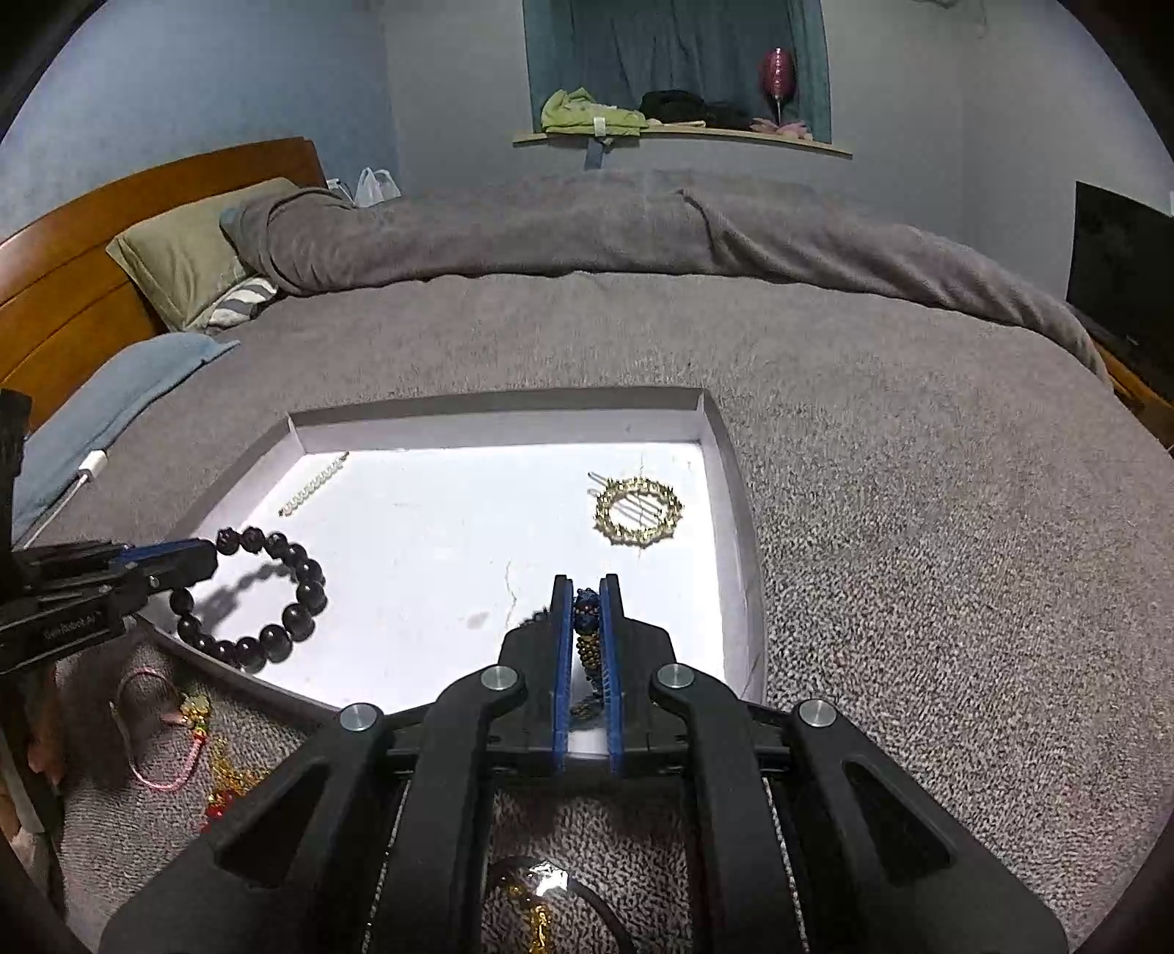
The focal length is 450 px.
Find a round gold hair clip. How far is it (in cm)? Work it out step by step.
Position in the image: (637, 511)
Opposite edges: (595, 508), (681, 514)
Size in pixels = √((681 − 595)² + (514 − 508)²) = 86 px
Actual size ≈ 4.1 cm
Depth = focal length × actual size ÷ size in pixels = 450 × 4.1 ÷ 86 = 21.5 cm
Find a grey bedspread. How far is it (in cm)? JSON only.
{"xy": [918, 514], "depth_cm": 18.6}
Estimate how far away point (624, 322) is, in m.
0.435
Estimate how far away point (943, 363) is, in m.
0.330
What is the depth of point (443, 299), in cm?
57.8
